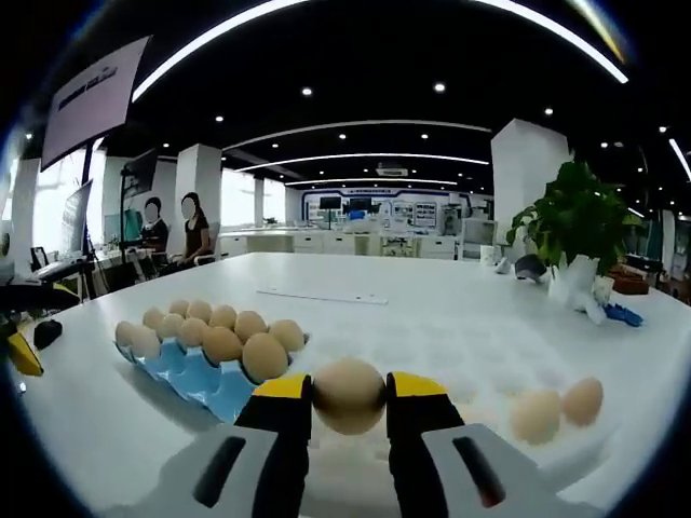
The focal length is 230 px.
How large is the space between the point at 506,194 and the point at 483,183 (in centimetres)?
299.2

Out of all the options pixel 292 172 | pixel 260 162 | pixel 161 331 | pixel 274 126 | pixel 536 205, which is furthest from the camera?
pixel 292 172

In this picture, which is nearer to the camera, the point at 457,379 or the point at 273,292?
the point at 457,379

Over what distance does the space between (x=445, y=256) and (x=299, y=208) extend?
478.1 cm

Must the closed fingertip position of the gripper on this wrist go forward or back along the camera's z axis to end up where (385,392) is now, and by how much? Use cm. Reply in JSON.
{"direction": "back", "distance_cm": 2.7}

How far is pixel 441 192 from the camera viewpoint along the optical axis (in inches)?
225.87

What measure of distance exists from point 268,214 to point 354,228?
3.886 meters

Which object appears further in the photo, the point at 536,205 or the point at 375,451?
the point at 536,205

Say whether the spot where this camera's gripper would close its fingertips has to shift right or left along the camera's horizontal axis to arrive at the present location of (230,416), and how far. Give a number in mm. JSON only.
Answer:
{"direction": "left", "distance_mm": 100}

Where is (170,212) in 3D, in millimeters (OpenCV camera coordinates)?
(-4154, -1298, 3961)

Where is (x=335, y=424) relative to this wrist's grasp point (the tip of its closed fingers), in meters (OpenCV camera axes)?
(-0.018, 0.023, -0.033)

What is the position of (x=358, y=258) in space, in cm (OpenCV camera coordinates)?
(4.4, -4.3, 104.2)

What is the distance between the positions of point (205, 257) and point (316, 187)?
4732 mm

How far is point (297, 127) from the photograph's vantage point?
3.712m

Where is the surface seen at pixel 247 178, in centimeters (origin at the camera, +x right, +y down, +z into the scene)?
(-286.9, -253.0, 564.2)

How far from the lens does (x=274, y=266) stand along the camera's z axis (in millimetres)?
853

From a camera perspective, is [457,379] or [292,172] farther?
[292,172]

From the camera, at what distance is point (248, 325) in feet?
0.764

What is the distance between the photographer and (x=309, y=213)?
6.294 metres

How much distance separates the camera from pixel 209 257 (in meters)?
1.992

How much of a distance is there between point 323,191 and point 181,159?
3.894 metres

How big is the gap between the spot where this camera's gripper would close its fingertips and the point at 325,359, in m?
0.088

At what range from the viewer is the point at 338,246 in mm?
2788

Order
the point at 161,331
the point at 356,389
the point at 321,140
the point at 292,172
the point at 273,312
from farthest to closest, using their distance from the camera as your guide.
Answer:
the point at 292,172 → the point at 321,140 → the point at 273,312 → the point at 161,331 → the point at 356,389

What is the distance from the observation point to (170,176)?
379.5cm

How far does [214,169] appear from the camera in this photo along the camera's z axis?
389.3cm

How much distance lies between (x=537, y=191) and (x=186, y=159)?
20.078ft
